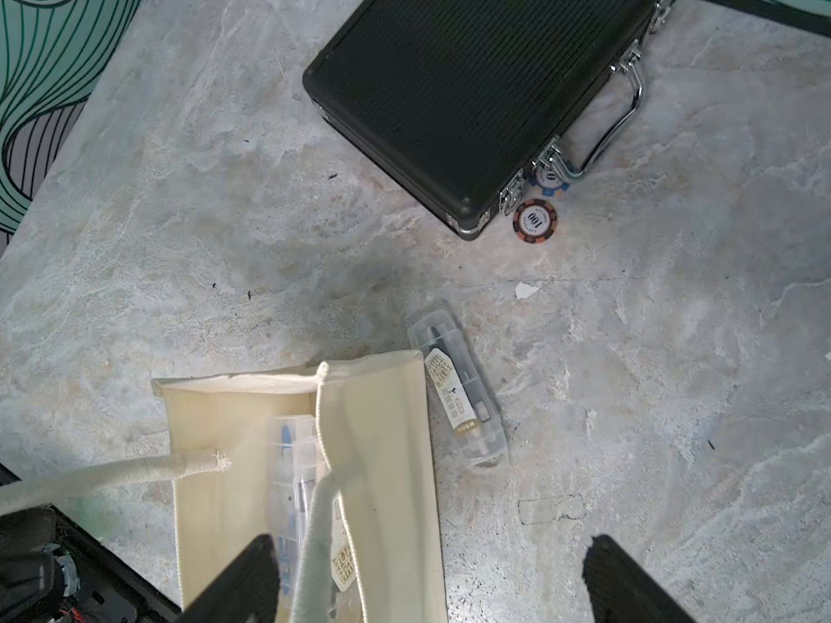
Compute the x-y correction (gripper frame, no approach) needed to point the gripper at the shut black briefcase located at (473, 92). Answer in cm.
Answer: 4.1 to the right, 11.1 up
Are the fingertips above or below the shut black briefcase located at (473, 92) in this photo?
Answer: below
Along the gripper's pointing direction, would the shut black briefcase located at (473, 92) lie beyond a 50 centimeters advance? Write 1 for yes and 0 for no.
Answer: 0
